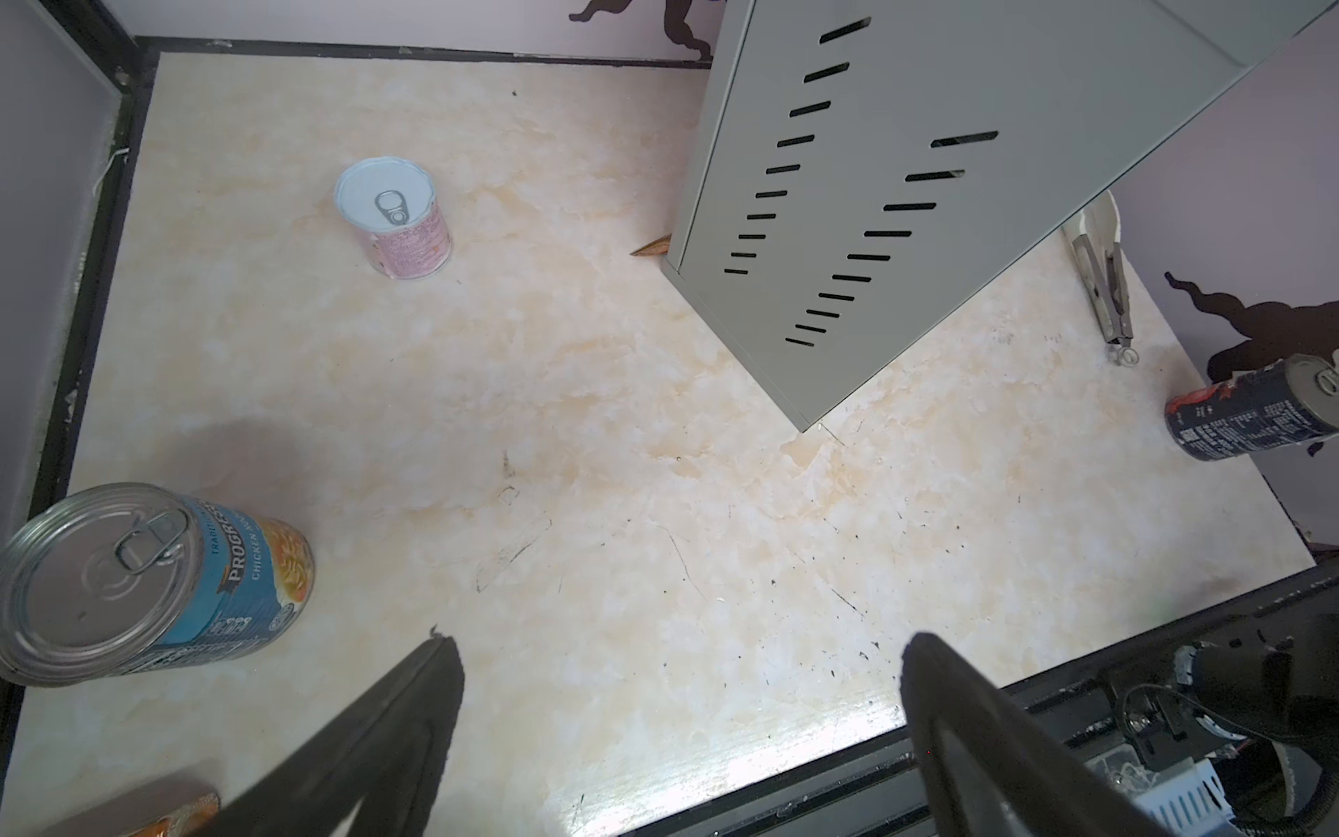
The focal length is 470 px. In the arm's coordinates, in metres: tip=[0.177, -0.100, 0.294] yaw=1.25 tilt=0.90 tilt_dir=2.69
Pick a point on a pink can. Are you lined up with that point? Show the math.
Pink can: pixel (395, 217)
Where the gripper would land if lowered straight down: (614, 635)
Offset right in the picture ~ -0.193 m
Offset up in the picture ~ 0.291 m
Picture right, in the arm's axes = (cos(yaw), sin(yaw)) = (cos(1.25), sin(1.25)) = (0.315, 0.949)
Picture up, in the arm's axes = (-sin(yaw), cos(yaw)) = (-0.949, 0.315)
Move = offset right * picture right + offset up * picture up = -0.193 * (0.315, 0.949) + 0.291 * (-0.949, 0.315) = (-0.337, -0.091) m
New position = tip + move = (0.177, -0.100) + (-0.337, -0.091) = (-0.160, -0.191) m
Distance to move = sqrt((-0.337)**2 + (-0.091)**2) = 0.349 m
Lined up (within 0.02 m)? 0.349 >= 0.02, so no
